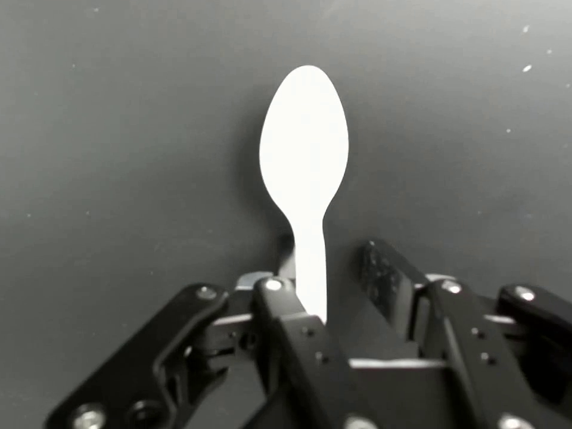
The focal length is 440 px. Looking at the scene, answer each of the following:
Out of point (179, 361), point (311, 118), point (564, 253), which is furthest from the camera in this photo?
point (564, 253)

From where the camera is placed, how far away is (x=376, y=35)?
15.8cm

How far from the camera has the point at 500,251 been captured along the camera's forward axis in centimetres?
18.0

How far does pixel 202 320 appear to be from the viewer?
108 mm

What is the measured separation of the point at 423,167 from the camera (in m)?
0.170

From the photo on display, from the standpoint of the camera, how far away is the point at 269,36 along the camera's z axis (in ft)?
0.513

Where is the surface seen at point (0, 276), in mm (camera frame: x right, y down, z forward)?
(-117, 25, 172)

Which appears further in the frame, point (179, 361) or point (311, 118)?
point (311, 118)

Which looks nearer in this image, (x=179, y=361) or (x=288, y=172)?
(x=179, y=361)

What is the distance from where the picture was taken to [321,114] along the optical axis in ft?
0.522

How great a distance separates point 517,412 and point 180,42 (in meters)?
0.146

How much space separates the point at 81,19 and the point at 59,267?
0.095 m

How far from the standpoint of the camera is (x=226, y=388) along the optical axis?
0.380 ft

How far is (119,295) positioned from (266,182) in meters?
0.078

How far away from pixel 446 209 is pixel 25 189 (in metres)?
0.164

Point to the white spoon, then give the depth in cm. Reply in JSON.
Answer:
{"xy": [305, 142], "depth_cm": 16.0}

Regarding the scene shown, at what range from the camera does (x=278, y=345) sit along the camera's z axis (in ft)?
0.336

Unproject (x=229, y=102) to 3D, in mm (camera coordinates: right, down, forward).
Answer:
(-21, -41, 161)
